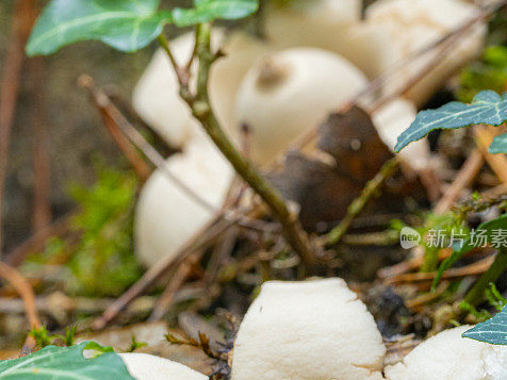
Prompt: Measure the straight-line distance from the dead leaf at pixel 336,168 to the spot at pixel 465,60. No need to be exact.
Response: About 6 cm

Prompt: Please report the distance between the lens and the dead leaf at pixel 336,168. No need to be exact.
Response: About 24 cm

Prompt: How far does the spot at pixel 72,379 lie from the point of view of this shot? No need to be exact.
Response: About 16 cm

